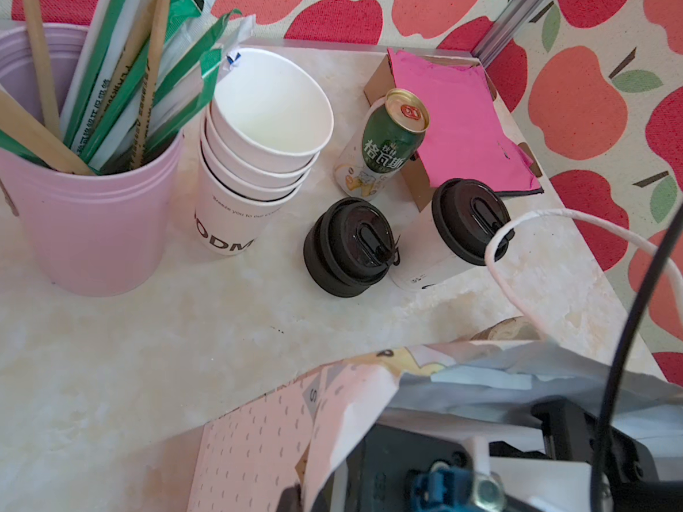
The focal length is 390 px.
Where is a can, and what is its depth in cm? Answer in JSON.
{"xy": [380, 149], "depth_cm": 41.3}
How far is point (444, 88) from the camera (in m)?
0.565
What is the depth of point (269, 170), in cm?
26.5
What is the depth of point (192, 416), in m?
0.325
